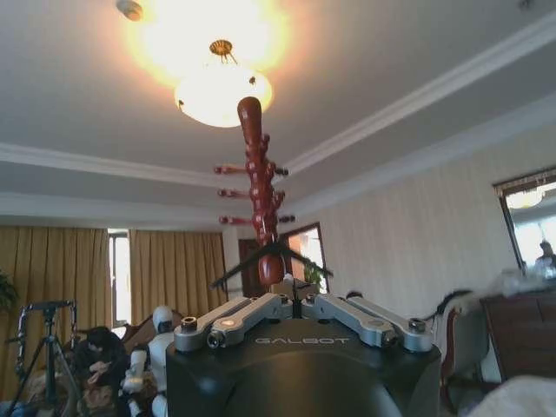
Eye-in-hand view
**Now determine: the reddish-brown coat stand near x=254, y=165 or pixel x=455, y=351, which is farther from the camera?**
pixel x=455, y=351

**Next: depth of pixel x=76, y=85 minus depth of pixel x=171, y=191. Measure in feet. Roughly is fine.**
-6

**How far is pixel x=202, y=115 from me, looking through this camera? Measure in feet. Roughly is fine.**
7

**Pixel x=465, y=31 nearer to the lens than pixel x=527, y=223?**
yes

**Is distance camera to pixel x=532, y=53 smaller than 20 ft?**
yes

